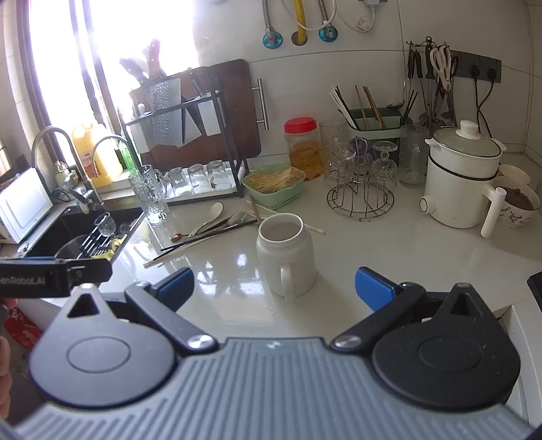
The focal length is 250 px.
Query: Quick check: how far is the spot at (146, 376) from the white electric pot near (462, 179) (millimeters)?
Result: That's roughly 540 millimeters.
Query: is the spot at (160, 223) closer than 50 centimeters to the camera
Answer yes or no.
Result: No.
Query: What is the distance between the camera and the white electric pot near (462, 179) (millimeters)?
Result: Approximately 391 millimeters.
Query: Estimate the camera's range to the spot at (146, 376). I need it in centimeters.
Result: Estimated at 3.9 centimeters.
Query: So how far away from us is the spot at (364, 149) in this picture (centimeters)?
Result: That's 55.7 centimeters.
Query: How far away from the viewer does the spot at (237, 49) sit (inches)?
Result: Approximately 24.7 inches.
